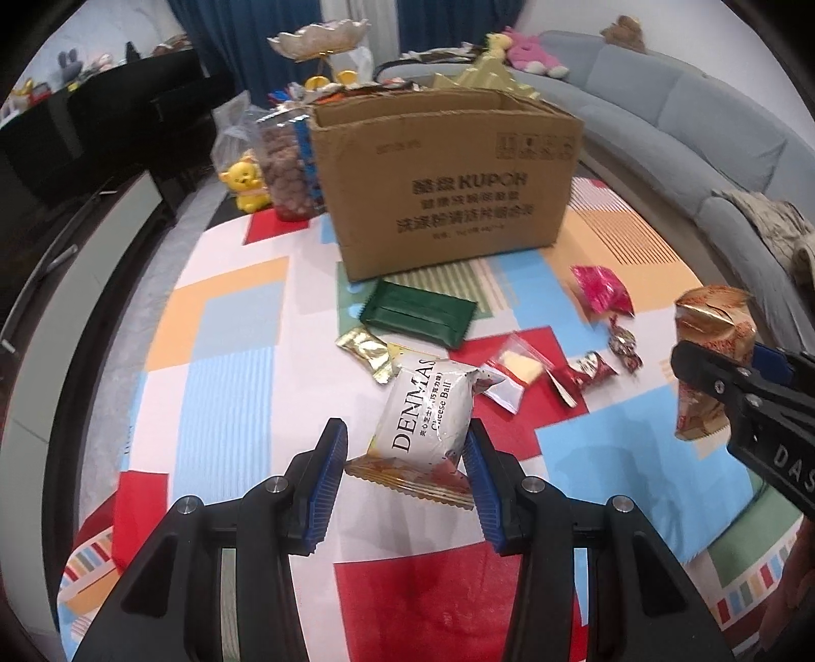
Query: Held at the same distance in front of a wrist camera, which would block less of the view, the box at (428, 175) or the dark green packet at (420, 313)? Format: JSON
Result: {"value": "the dark green packet"}
Query: Which is more likely to get stuck when fed through a small hole, the box at (428, 175) or the dark green packet at (420, 313)? Format: JSON
Result: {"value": "the box"}
